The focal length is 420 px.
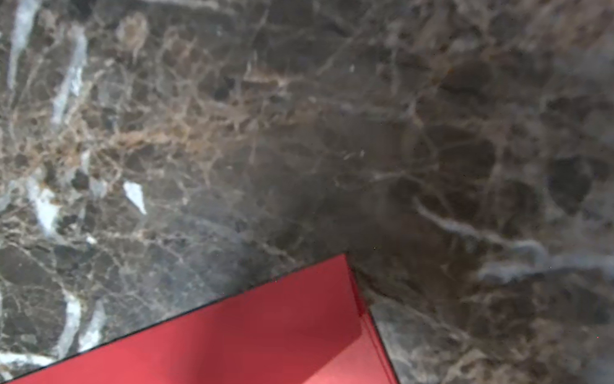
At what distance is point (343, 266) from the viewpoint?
0.311 ft

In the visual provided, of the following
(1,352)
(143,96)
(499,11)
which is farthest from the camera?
(1,352)

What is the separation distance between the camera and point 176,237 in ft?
0.35

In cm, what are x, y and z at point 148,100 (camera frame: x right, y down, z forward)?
(-3.9, -2.0, 10.1)

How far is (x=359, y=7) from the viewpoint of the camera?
85 mm

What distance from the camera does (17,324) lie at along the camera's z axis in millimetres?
127

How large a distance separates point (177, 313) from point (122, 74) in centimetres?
5.8

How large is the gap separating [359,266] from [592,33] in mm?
59

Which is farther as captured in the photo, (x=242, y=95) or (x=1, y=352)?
(x=1, y=352)

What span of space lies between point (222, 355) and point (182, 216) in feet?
0.12

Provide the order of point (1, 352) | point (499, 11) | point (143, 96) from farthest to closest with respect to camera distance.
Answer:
point (1, 352) → point (143, 96) → point (499, 11)

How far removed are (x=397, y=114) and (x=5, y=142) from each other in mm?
106

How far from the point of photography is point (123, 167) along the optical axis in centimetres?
10.6

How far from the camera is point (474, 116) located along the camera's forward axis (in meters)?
0.08

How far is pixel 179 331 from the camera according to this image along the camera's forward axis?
109 mm

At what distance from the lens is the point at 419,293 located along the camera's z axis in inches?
3.61

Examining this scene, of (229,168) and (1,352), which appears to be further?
(1,352)

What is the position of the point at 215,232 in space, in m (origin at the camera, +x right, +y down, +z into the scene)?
(-0.023, 0.010, 0.103)

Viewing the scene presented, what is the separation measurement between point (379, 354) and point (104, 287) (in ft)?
0.25

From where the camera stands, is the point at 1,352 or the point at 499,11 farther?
the point at 1,352

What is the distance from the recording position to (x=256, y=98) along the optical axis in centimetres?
9.4

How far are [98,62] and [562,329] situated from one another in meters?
0.12

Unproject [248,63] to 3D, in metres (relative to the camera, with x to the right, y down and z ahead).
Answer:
(-0.013, -0.026, 0.093)
